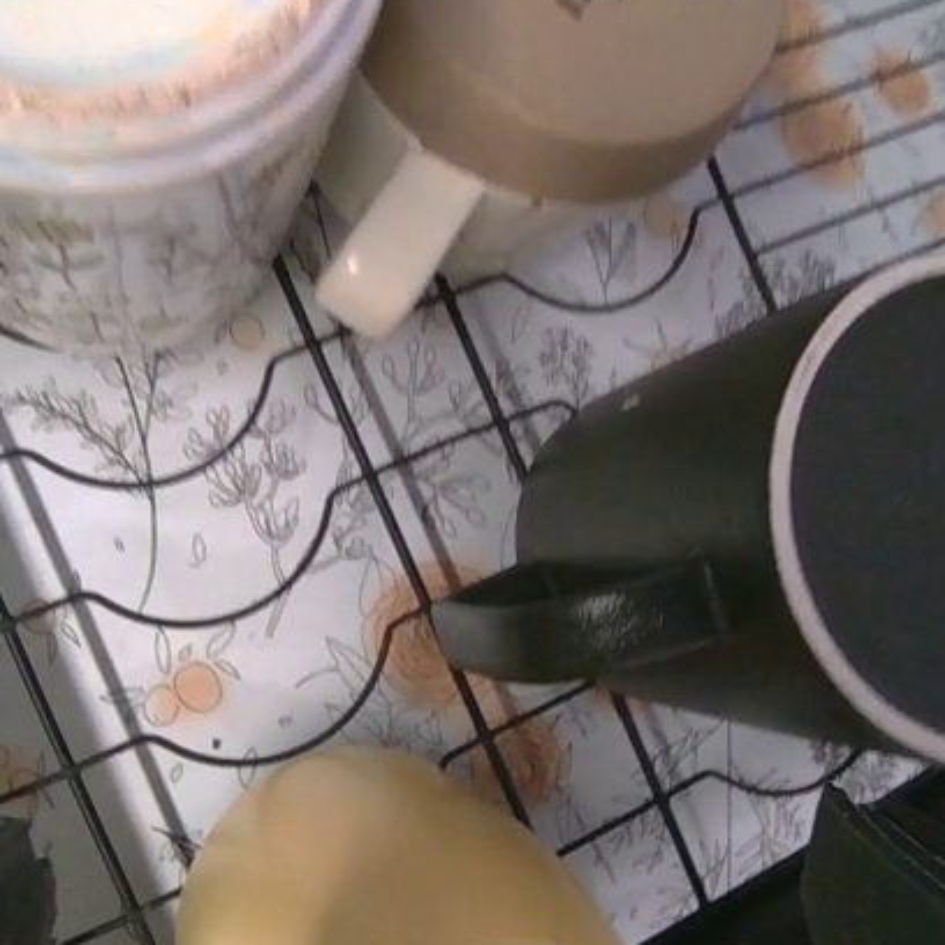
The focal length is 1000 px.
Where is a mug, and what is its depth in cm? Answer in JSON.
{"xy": [858, 526], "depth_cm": 15.0}
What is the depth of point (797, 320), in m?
0.159
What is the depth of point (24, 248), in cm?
14.7
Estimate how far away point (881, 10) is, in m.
0.329
